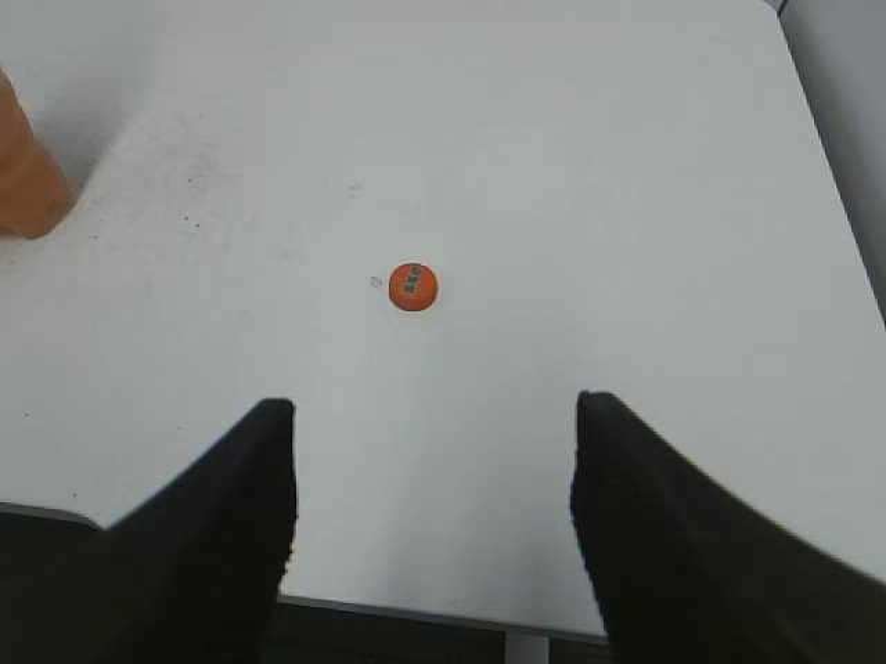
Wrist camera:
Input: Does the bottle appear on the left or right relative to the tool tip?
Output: Left.
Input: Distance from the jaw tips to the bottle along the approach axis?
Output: 30.3 cm.
